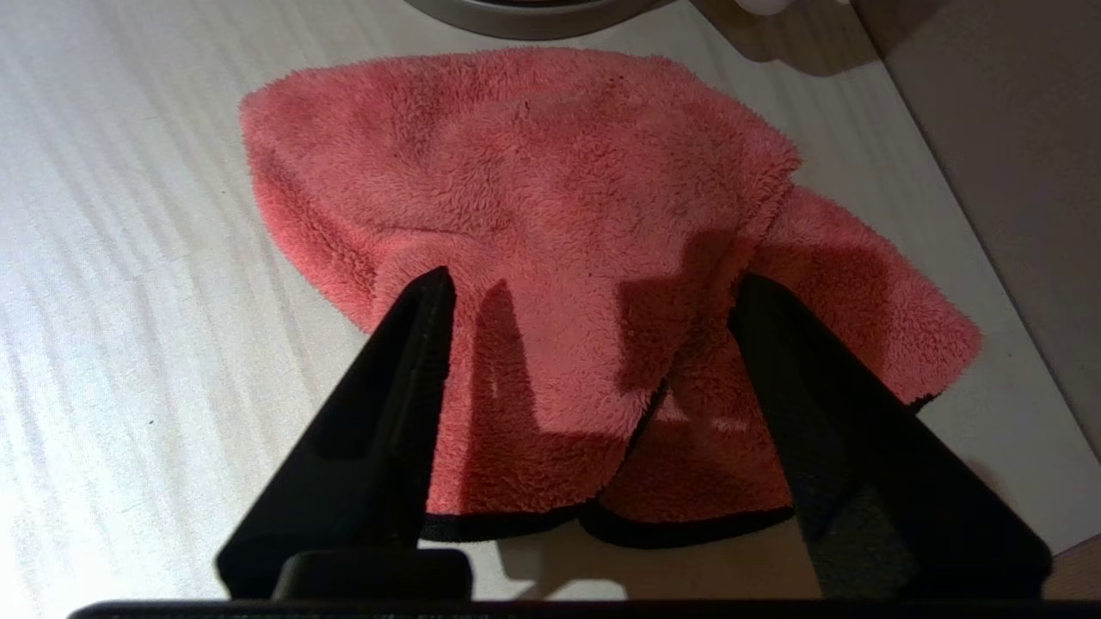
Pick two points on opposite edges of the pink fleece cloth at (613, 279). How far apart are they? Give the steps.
Physical size ≈ 13.1 cm
Edges: (595, 52), (632, 519)
Size in the image = √((632 - 595)² + (519 - 52)²) = 468 px
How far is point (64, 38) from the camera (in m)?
0.184
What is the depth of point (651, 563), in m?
0.168
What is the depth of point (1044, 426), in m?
0.174
